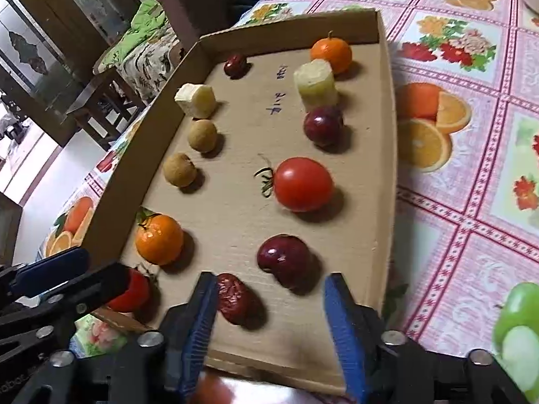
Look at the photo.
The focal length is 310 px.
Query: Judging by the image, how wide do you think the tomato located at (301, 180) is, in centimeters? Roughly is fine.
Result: Around 3 centimeters
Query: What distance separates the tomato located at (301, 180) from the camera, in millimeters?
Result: Around 169 millimeters
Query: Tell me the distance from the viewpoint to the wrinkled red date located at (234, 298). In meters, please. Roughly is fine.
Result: Around 0.16 meters
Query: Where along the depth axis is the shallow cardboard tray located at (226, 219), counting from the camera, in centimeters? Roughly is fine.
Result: Around 21 centimeters
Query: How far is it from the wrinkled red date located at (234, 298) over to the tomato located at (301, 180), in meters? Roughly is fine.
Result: Around 0.07 meters
